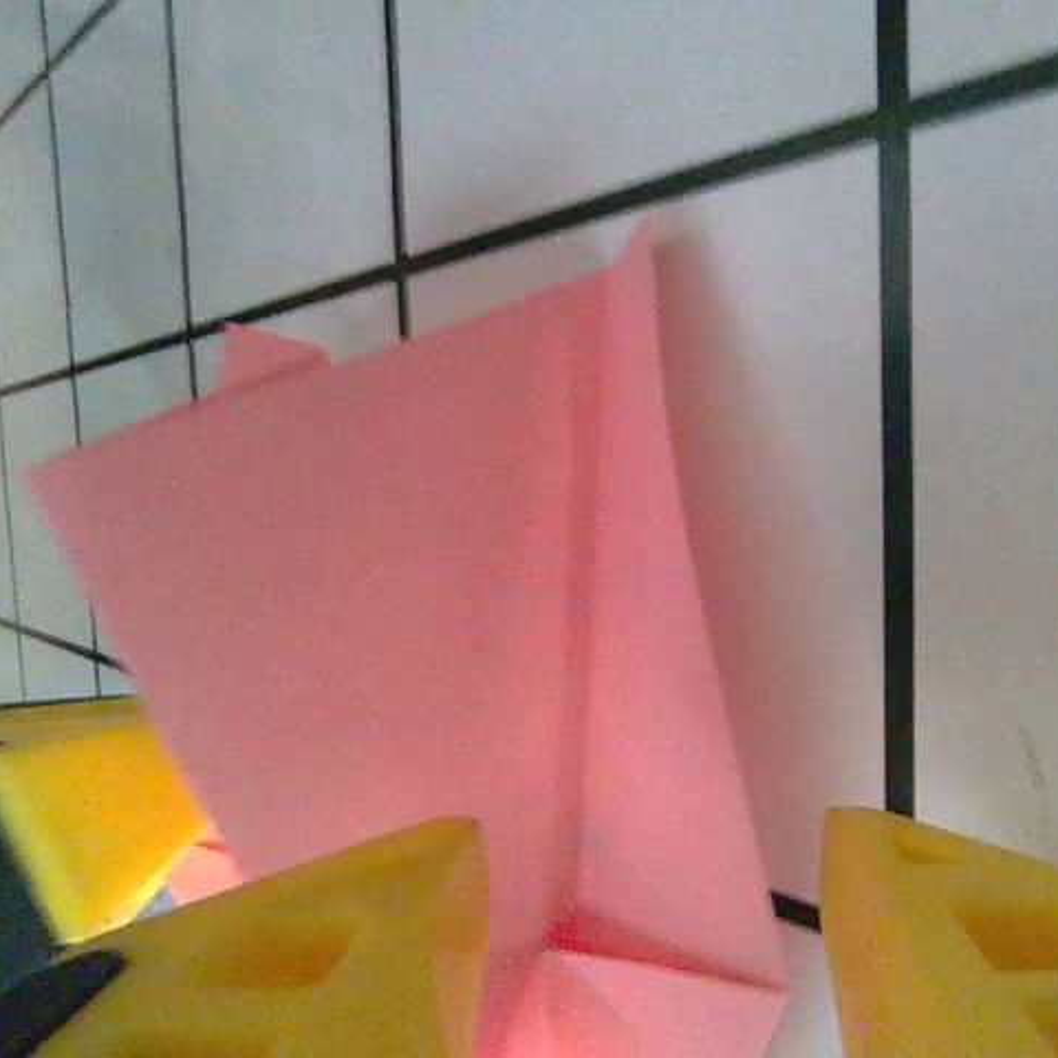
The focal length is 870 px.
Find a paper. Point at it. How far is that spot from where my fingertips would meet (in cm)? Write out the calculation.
Where the fingertips would meet: at (649, 859), depth ≈ 9.3 cm
Paper: at (393, 585), depth ≈ 12.2 cm
Forward = object depth - fingertip depth = 12.2 - 9.3 = 2.9 cm
Right of the fingertips ≈ -3.5 cm
Down from the fingertips ≈ -2.8 cm
Straight-line distance = √(forward² + right² + down²) = √(2.9² + (-3.5)² + (-2.8)²) = 5.3 cm
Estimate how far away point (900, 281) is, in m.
0.101
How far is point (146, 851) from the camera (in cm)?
14.3
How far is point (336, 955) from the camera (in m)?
0.068
